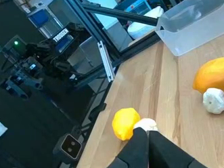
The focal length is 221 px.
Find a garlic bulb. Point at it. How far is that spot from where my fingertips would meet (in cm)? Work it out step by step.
Where the fingertips would meet: pixel (150, 138), depth ≈ 10.9 cm
Garlic bulb: pixel (215, 100), depth ≈ 29.9 cm
Ahead = object depth − fingertip depth = 29.9 − 10.9 = 19.0 cm
Right of the fingertips ≈ 10.7 cm
Down from the fingertips ≈ -2.0 cm
Distance = √(ahead² + right² + down²) = √(19.0² + 10.7² + (-2.0)²) = 21.9 cm
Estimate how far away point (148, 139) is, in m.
0.09
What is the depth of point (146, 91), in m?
0.51
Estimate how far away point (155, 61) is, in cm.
61.6
